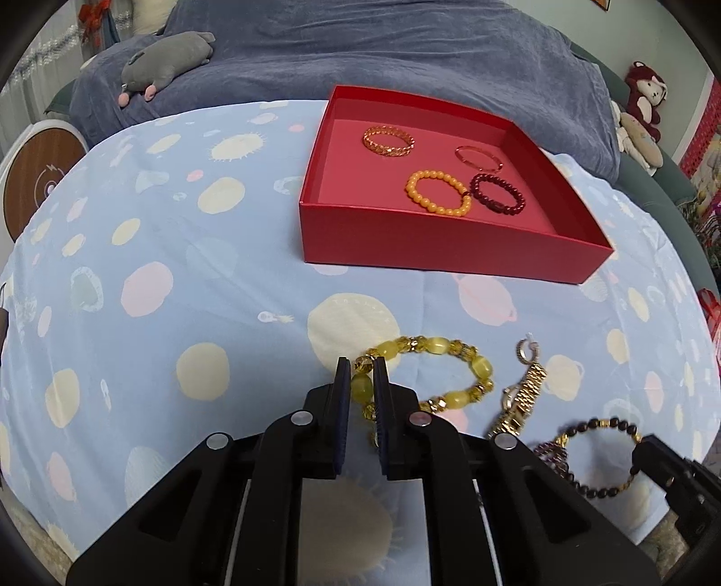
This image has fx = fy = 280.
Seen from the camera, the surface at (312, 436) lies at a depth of 0.075 metres.
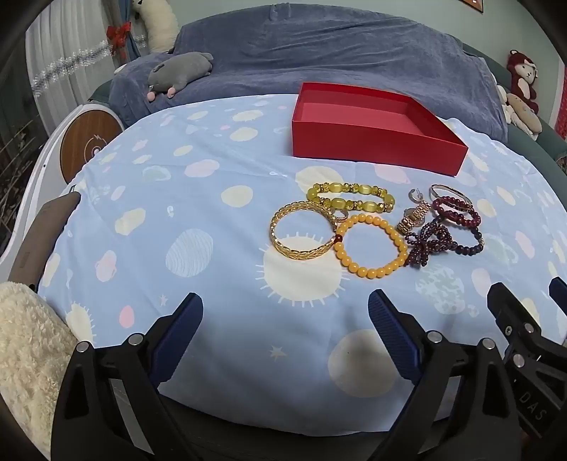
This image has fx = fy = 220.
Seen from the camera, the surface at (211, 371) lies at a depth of 0.113 metres.
